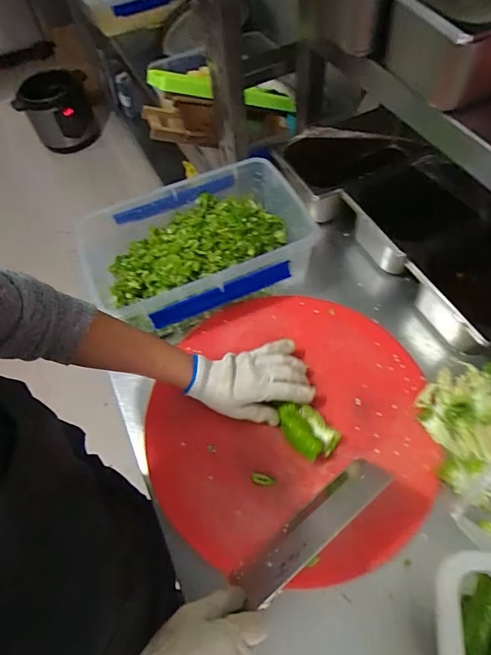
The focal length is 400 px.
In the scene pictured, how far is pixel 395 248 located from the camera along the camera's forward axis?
2.032ft

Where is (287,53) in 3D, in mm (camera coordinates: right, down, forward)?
(70, -461, 681)

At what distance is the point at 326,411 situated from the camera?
1.894ft

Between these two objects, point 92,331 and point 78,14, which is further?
point 78,14

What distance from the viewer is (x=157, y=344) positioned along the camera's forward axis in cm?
51.5

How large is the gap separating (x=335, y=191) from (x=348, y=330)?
0.775 ft

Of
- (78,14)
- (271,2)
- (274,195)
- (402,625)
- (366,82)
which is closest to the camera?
(402,625)

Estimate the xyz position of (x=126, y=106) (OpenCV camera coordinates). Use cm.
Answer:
(-52.1, -96.8, 176.9)

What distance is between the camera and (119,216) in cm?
69.7

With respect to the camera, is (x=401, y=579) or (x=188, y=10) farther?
(x=188, y=10)

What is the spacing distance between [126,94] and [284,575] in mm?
1870

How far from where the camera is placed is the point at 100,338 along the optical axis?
0.48 m

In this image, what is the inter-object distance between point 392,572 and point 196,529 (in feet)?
0.80

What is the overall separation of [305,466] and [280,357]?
0.15 meters

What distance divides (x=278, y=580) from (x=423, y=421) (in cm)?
28.7

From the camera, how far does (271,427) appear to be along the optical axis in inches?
22.13

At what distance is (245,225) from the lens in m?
0.70

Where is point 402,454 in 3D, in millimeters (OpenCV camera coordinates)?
(208, 168, 535)

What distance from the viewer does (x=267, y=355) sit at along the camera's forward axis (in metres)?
0.57

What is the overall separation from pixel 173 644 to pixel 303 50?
80.8 centimetres

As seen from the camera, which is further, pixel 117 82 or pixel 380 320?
pixel 117 82

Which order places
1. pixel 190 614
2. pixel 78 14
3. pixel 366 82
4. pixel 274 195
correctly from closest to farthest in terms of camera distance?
pixel 190 614 → pixel 366 82 → pixel 274 195 → pixel 78 14

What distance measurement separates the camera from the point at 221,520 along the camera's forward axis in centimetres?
51.3
